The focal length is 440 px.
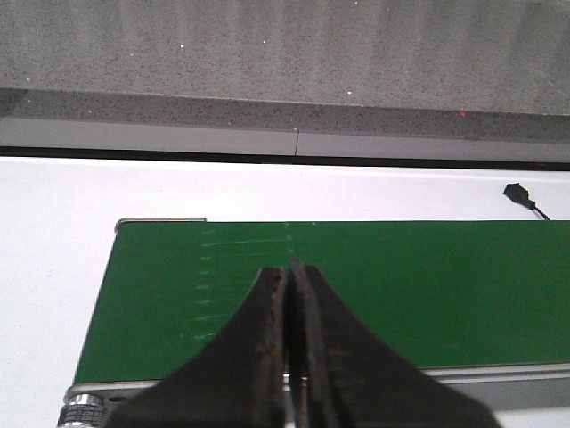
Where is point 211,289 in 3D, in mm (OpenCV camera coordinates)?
(-59, 75, 346)

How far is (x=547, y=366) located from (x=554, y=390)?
50 millimetres

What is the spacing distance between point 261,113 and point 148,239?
234 millimetres

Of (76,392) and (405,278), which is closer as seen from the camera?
(76,392)

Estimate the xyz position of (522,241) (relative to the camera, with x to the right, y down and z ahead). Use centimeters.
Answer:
(22.4, 4.5, 41.6)

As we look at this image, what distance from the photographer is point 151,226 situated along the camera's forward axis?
0.392m

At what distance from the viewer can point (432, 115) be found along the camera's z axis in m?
0.559

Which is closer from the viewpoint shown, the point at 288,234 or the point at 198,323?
the point at 198,323

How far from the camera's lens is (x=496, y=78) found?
64.2cm

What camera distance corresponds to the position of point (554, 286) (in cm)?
37.5

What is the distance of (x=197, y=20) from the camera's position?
72.3 centimetres

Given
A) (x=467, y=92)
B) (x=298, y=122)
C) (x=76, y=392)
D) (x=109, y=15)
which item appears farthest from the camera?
(x=109, y=15)

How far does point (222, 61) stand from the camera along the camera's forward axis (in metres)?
0.609

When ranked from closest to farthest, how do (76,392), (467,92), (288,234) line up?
(76,392) < (288,234) < (467,92)

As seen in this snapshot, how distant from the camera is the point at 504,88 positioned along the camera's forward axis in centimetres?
61.7

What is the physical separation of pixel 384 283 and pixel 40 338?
0.295 meters

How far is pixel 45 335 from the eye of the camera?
1.239ft

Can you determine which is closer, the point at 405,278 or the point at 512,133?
the point at 405,278

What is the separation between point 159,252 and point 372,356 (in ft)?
1.054

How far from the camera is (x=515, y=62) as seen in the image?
0.696 meters

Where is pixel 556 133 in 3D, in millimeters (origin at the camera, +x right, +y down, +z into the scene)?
(361, -81, 588)

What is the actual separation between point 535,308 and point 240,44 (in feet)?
1.699

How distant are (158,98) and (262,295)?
1.536 feet
